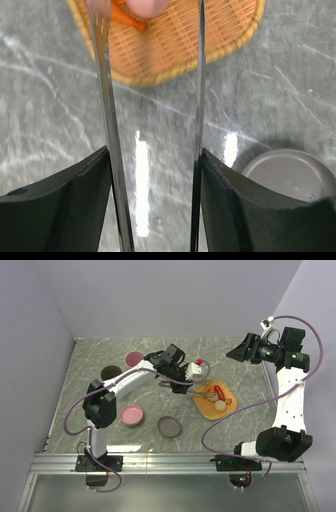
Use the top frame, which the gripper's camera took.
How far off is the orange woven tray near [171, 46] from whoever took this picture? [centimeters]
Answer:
25.7 centimetres
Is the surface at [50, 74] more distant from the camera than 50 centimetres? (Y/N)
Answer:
N
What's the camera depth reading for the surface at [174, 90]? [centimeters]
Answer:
27.7 centimetres
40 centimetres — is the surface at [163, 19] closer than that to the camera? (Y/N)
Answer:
Y
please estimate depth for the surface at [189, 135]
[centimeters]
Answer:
28.4 centimetres
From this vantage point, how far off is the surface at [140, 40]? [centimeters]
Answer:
25.8 centimetres
